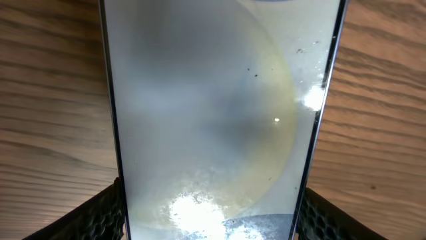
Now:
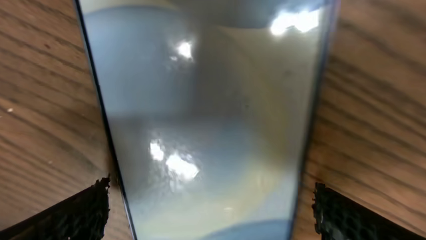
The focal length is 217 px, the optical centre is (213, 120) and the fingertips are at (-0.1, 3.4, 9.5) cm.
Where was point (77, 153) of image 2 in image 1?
[60, 154]
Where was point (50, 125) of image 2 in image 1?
[27, 138]
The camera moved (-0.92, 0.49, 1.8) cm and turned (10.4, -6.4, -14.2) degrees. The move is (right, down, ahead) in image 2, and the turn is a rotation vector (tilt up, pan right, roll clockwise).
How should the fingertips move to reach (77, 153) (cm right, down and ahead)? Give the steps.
Same point in image 1: (60, 154)
Lens distortion: small
With the camera's turn undone = (60, 154) rotated by (-10.4, 6.4, 14.2) degrees = (82, 157)
Parallax in x = 82 - 77 = 5 px, too small to triangulate
Depth by eye ≈ 9.4 cm
Right of the camera = (x - centre x) · depth / focal length = (77 - 213) · 9.4 / 217 = -5.9 cm
Down from the camera = (y - centre y) · depth / focal length = (153 - 120) · 9.4 / 217 = 1.4 cm
Offset = (right, down, depth) - fingertips = (-5.9, 1.4, 9.4) - (-0.1, 3.4, 9.5) = (-5.8, -2.0, -0.1) cm
Between the fingers? no
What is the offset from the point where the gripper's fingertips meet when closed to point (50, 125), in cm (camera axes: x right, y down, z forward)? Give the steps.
Same point in image 1: (27, 138)
Lens distortion: small, but the shift is too small to rely on once the turn is undone
Depth by eye ≈ 8.8 cm
Right of the camera = (x - centre x) · depth / focal length = (50 - 213) · 8.8 / 217 = -6.6 cm
Down from the camera = (y - centre y) · depth / focal length = (125 - 120) · 8.8 / 217 = 0.2 cm
Offset = (right, down, depth) - fingertips = (-6.6, 0.2, 8.8) - (-0.1, 3.4, 9.5) = (-6.5, -3.2, -0.7) cm
Between the fingers? no
